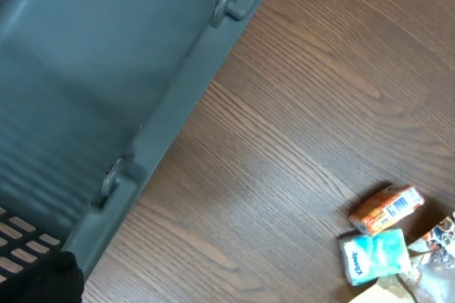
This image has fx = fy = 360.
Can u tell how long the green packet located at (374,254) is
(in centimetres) The longest side of the green packet located at (374,254) is approximately 7.6 cm.
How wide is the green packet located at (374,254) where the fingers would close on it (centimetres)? The real width of the green packet located at (374,254) is roughly 4.8 cm.
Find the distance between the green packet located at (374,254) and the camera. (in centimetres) Looking through the camera, the green packet located at (374,254) is about 42.5 cm away.
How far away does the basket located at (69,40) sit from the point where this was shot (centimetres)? The camera sees the basket located at (69,40) at a depth of 40.7 cm.
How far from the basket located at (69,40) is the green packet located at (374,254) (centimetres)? distance from the green packet located at (374,254) to the basket located at (69,40) is roughly 43.4 cm
